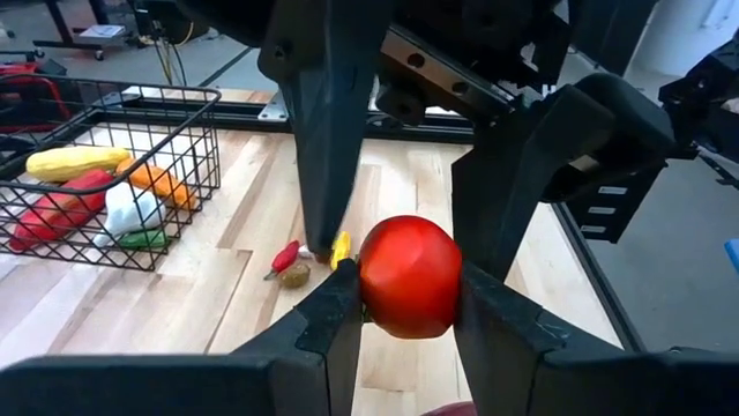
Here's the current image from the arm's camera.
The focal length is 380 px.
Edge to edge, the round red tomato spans 2.6 cm.
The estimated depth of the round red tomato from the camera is 9.2 cm.
